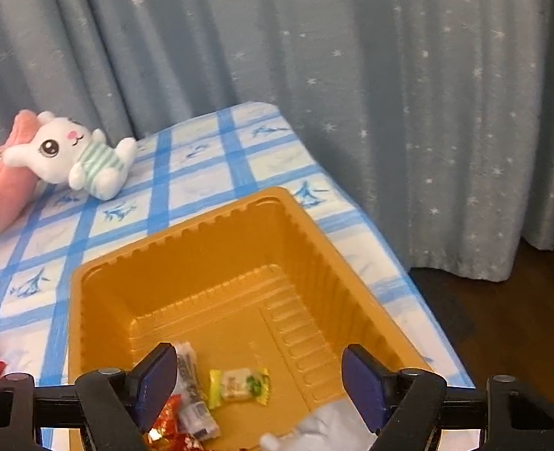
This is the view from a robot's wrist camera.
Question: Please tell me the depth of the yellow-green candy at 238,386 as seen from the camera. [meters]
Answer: approximately 0.279 m

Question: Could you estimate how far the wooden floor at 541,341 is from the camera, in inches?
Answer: approximately 40.0 in

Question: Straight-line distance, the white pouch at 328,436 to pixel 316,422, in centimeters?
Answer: approximately 1.3 cm

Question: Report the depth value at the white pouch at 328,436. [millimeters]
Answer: approximately 178 mm

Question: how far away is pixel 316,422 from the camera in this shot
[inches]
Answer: approximately 7.5 in

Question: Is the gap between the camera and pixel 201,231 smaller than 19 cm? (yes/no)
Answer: no

